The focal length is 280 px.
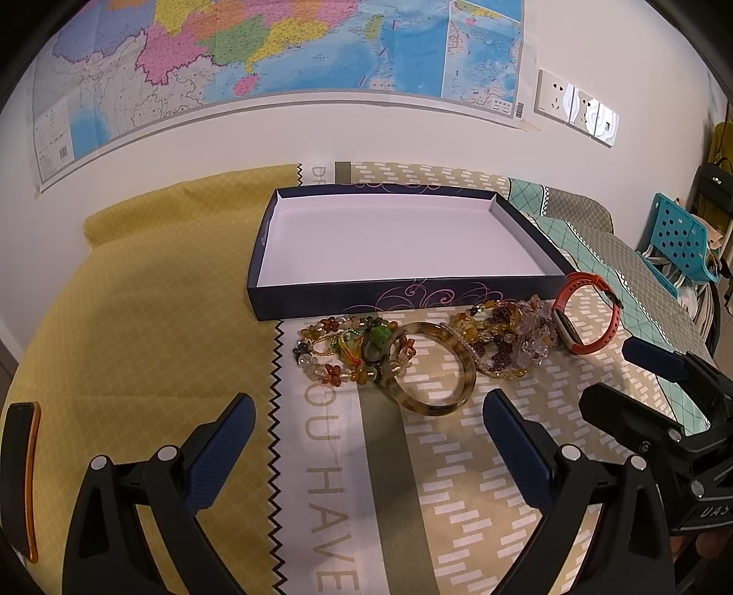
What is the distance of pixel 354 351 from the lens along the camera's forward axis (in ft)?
0.583

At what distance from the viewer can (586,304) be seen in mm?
235

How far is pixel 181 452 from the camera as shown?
2.46 inches

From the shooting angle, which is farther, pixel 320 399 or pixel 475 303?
pixel 475 303

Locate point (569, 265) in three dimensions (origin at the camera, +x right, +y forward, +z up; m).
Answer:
(0.208, 0.231, 0.052)

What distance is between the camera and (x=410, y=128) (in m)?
0.347

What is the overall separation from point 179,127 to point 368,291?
389 mm

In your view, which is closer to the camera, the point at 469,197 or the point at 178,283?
the point at 178,283

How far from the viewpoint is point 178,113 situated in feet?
0.844

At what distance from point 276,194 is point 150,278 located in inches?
6.76

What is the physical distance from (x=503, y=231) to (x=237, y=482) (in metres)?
0.373

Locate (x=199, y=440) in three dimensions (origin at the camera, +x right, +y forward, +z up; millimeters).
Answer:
(-52, 71, -39)

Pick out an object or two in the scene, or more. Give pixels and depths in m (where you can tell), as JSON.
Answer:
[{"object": "patterned cloth", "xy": [457, 481], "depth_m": 0.125}, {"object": "tortoiseshell bangle", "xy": [430, 371]}]

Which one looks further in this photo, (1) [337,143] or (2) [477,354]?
(1) [337,143]

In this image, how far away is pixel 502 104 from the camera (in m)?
0.317

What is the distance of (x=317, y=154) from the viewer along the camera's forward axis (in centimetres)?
35.6

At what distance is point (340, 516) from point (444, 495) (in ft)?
0.177

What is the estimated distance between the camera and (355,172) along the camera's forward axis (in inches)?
14.30
